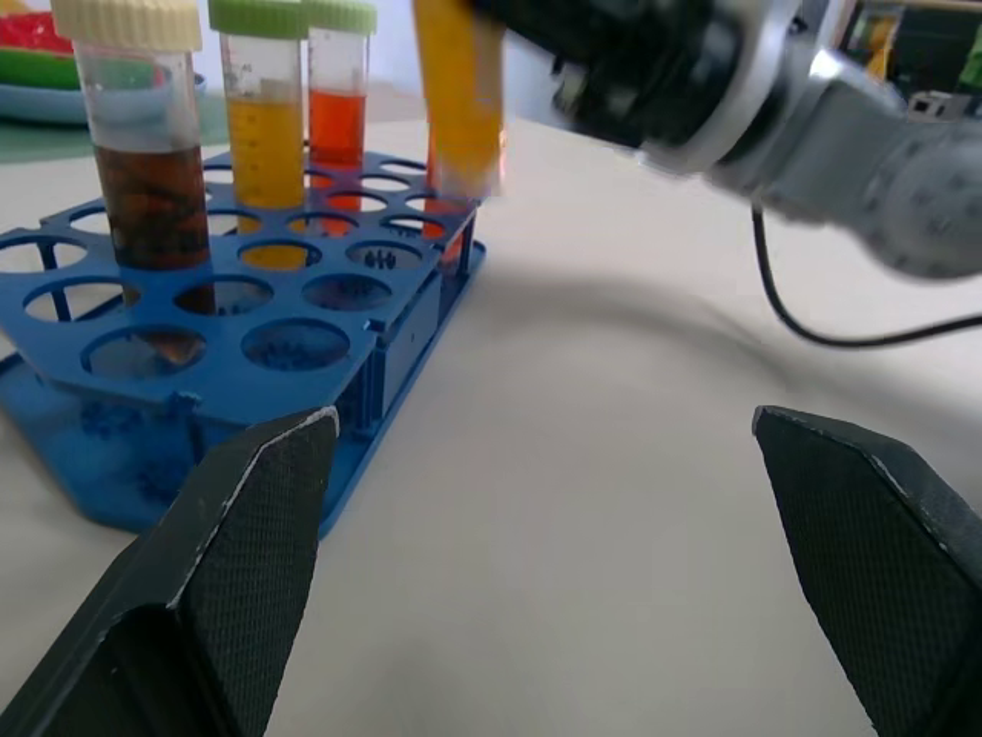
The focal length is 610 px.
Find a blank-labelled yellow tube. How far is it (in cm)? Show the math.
Location: (462, 42)
Opposite edges: (427, 98), (502, 98)
Apparent size = 502 − 427 = 75 px
Physical size ≈ 2.7 cm
Depth = focal length × physical size ÷ apparent size = 610 × 2.7 ÷ 75 = 22.0 cm
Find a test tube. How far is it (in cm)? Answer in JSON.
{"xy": [261, 31], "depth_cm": 21.6}
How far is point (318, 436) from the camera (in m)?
0.09
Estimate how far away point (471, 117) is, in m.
0.22
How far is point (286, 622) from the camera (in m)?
0.08
